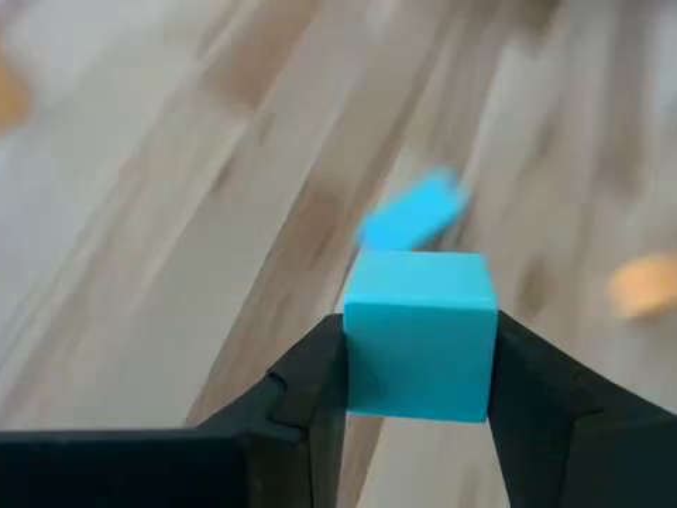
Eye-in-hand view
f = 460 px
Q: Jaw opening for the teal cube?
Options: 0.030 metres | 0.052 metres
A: 0.030 metres
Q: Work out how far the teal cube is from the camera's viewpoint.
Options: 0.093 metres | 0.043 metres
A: 0.093 metres
